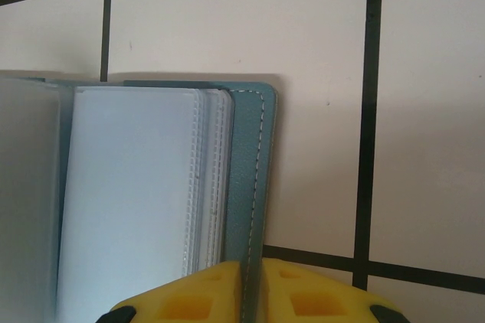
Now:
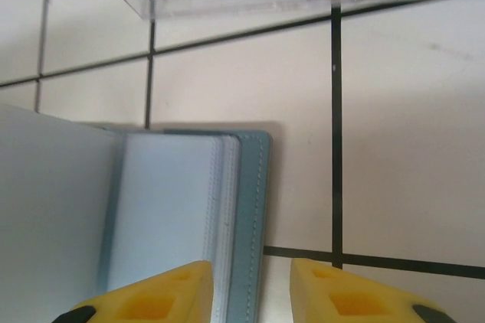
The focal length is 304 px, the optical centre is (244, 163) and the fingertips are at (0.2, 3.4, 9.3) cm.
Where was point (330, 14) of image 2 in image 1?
out of view
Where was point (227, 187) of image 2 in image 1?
[214, 161]
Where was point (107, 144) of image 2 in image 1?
[49, 101]
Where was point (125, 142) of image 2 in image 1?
[73, 98]
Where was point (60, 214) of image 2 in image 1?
out of view
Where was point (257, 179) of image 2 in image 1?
[257, 151]
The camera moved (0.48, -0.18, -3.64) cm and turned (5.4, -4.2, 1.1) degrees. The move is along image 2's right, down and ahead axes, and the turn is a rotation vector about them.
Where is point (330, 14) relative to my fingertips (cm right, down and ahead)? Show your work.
Same point in image 1: out of view, so can't triangulate
Depth by eye: about 12.8 cm
Right of the camera = (x - centre x) * depth / focal length = (330 - 244) * 12.8 / 304 = 3.6 cm
Down from the camera = (y - centre y) * depth / focal length = (14 - 163) * 12.8 / 304 = -6.3 cm
From the fingertips = (right, down, depth) - fingertips = (3.6, -6.3, 12.8) - (0.2, 3.4, 9.3) = (3.4, -9.7, 3.5) cm
Is that point where the fingertips would close? no
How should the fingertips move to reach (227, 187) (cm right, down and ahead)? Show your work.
Same point in image 1: (214, 161)
Lens distortion: small, but there's too little parallax to triangulate reliably
Depth by eye: about 12.4 cm
Right of the camera = (x - centre x) * depth / focal length = (227 - 244) * 12.4 / 304 = -0.7 cm
Down from the camera = (y - centre y) * depth / focal length = (187 - 163) * 12.4 / 304 = 1.0 cm
From the fingertips = (right, down, depth) - fingertips = (-0.7, 1.0, 12.4) - (0.2, 3.4, 9.3) = (-0.9, -2.4, 3.1) cm
Is that point where the fingertips would close? no
